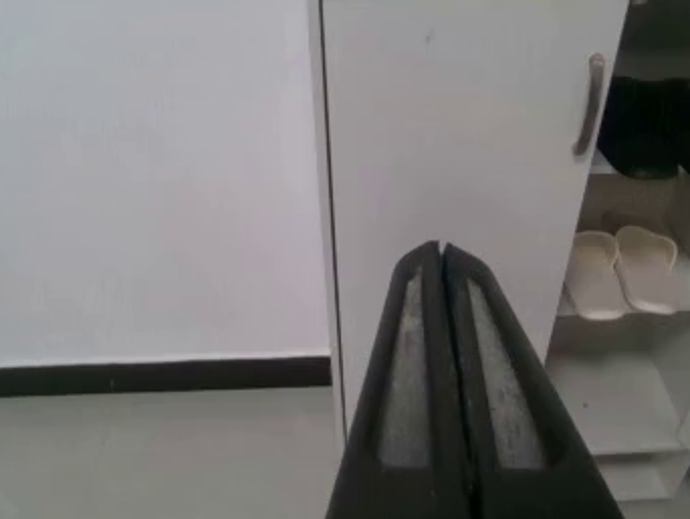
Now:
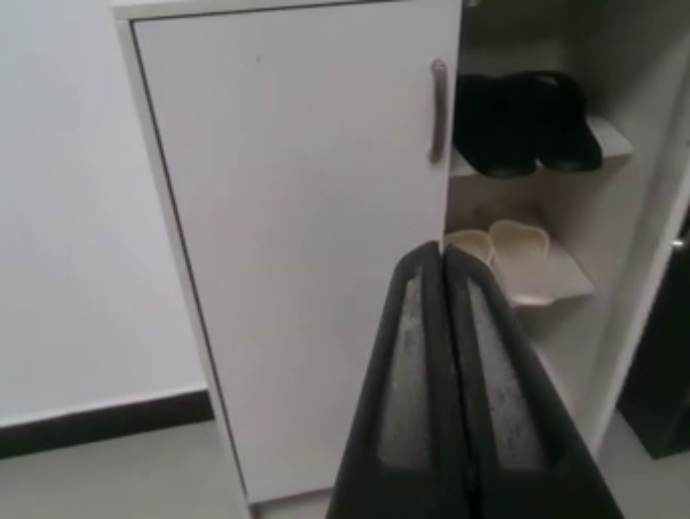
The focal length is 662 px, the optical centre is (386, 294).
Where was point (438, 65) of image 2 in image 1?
[597, 59]
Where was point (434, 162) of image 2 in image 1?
[578, 155]
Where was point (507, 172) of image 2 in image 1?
[648, 174]
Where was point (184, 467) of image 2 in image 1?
[291, 424]
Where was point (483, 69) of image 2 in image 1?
[637, 72]
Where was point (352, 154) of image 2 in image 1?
[501, 138]
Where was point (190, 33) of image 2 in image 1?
[373, 11]
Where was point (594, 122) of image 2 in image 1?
out of view
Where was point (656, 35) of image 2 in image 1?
out of view
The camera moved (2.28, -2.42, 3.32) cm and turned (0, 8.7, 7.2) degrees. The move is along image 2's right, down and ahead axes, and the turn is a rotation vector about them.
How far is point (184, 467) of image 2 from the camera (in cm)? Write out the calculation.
Same point in image 1: (291, 424)
Lens distortion: small
Corrected for the turn = (291, 424) rotated by (0, -8.7, -7.2) degrees = (203, 446)
Parallax in y = 446 - 467 = -21 px
Pixels from centre = 446 - 294 = 152 px
Depth = (focal length * move down - pixels from centre * move ahead) / parallax = (662 * (-2.42) - 152 * 3.32) / (-21) = (-1602.04 - 504.64) / (-21) = -2106.68 / (-21) = 100.3 cm
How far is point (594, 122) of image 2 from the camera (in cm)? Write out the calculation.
Same point in image 1: out of view, so can't triangulate
Depth by eye: about 74.1 cm
